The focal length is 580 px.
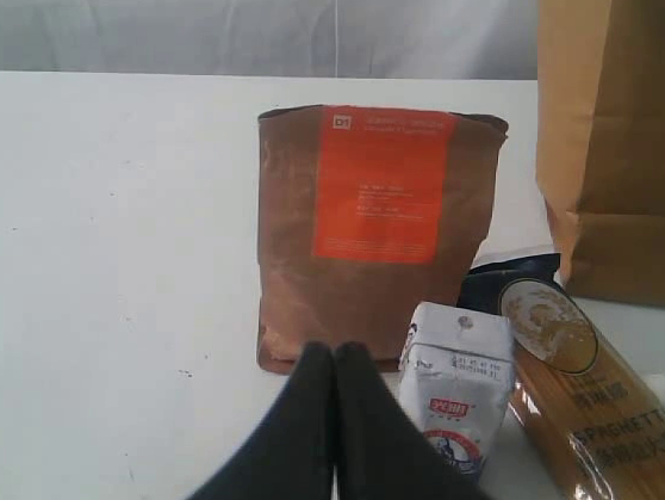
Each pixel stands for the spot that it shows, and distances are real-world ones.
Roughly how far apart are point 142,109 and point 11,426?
0.40m

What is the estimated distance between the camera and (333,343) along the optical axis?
1.149 ft

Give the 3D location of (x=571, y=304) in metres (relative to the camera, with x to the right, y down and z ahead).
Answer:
(0.154, 0.035, 0.385)

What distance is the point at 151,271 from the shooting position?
1.428 ft

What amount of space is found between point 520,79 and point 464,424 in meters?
0.63

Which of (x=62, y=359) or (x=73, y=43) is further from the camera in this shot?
(x=73, y=43)

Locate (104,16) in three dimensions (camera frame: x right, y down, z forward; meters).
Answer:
(-0.287, -0.294, 0.730)

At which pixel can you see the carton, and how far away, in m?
[455,387], 0.255 m

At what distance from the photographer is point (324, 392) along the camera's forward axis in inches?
3.73

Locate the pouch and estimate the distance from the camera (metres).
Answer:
(375,232), 0.308 metres

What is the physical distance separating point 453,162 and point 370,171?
1.67 inches

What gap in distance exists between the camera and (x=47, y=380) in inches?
14.03

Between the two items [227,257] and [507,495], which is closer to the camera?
[507,495]

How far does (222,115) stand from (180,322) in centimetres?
31.1

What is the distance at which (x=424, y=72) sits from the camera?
777mm

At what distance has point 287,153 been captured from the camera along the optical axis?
29.2 centimetres

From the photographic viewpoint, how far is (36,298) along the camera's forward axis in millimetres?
408

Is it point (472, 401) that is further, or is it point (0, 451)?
point (0, 451)

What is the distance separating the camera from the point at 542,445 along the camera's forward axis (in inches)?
12.94
